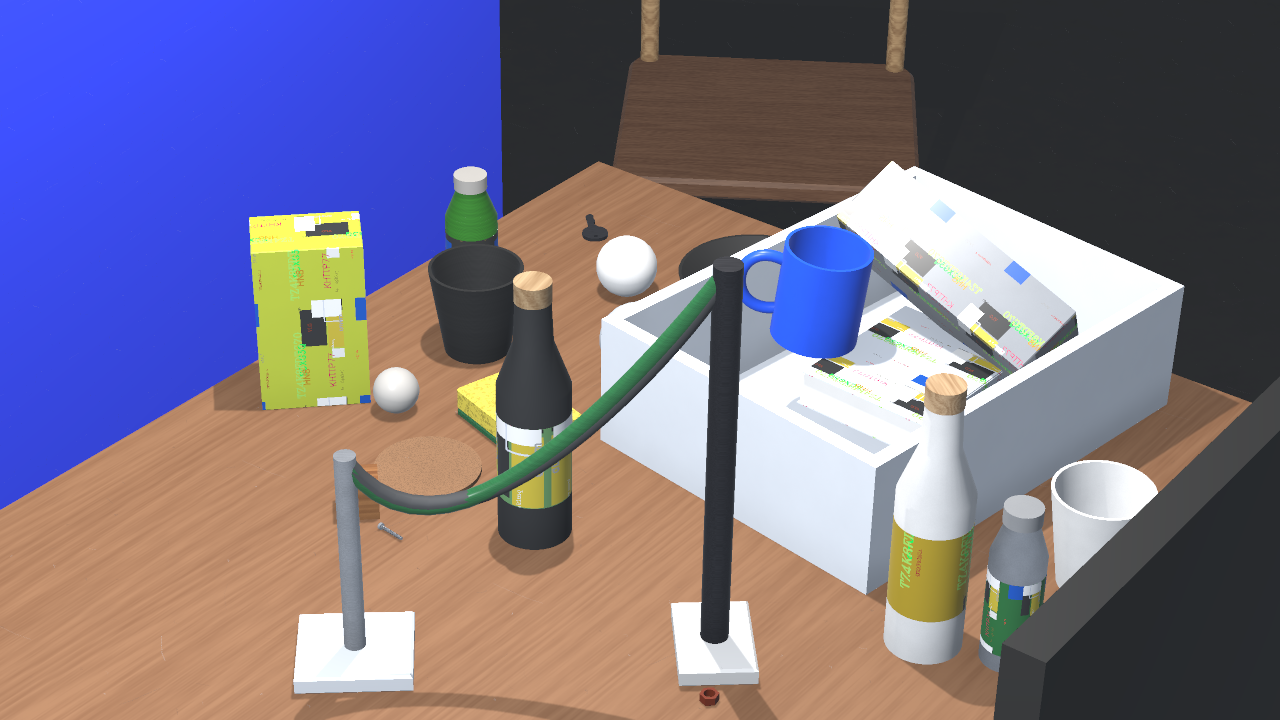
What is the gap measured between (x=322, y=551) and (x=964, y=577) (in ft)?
1.682

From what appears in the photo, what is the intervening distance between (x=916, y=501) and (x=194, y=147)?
822 millimetres

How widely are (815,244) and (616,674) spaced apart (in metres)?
0.445

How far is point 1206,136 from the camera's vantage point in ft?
15.599

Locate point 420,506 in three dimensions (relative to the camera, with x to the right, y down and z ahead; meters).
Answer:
(-0.158, 0.105, 1.821)

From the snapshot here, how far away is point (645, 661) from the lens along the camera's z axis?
1.903 meters

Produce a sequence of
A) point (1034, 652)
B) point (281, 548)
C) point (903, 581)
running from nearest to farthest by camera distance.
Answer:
point (1034, 652) < point (903, 581) < point (281, 548)

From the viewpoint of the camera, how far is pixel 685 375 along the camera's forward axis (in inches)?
80.30

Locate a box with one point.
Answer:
(310, 309)

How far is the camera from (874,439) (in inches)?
84.94

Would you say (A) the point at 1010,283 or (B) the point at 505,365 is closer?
(B) the point at 505,365

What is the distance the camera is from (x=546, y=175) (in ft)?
15.036

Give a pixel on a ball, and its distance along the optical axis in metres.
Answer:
(396,390), 2.161 metres

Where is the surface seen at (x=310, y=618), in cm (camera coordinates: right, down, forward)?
(-25.0, 19.6, 191.7)

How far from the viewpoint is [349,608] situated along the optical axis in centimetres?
186.4

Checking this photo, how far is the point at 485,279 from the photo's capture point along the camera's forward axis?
2.283 meters

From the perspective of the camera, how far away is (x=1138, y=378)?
2160 mm

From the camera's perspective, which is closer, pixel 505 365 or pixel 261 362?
pixel 505 365

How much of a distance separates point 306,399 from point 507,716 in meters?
0.452
